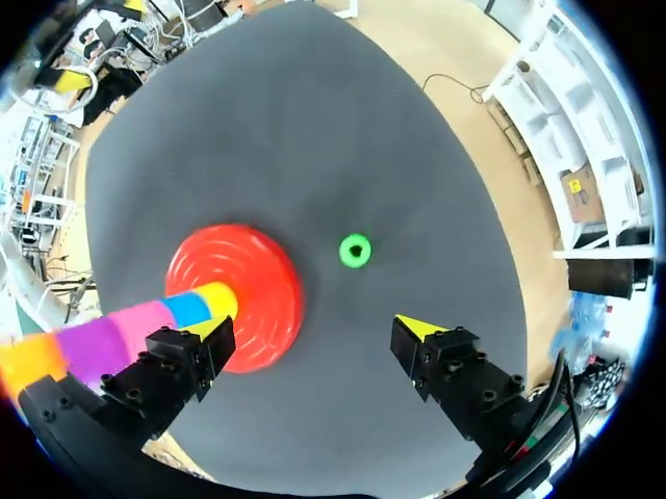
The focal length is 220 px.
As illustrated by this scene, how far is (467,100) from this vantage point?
88.5 centimetres

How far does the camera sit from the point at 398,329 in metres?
0.096

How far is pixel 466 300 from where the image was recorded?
0.680 feet

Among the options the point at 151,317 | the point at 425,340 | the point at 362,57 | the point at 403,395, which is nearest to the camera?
the point at 425,340

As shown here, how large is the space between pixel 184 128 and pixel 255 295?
272 mm

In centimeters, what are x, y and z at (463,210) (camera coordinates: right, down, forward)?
(16.4, -3.7, 21.2)

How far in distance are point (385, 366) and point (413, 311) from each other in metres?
0.072

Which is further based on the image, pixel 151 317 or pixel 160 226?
pixel 160 226

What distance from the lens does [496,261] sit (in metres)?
0.204

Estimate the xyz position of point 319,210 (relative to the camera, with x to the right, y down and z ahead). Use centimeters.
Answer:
(0.0, -3.4, 22.9)

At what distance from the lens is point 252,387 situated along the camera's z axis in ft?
0.744

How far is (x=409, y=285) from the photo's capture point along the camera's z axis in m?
0.216

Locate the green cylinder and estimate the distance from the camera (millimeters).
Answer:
(355, 251), 174 millimeters

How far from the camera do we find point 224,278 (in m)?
0.211

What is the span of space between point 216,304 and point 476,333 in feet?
0.955

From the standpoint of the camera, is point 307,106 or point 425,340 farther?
point 307,106

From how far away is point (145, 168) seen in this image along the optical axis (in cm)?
26.0

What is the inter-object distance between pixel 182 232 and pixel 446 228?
0.318 m
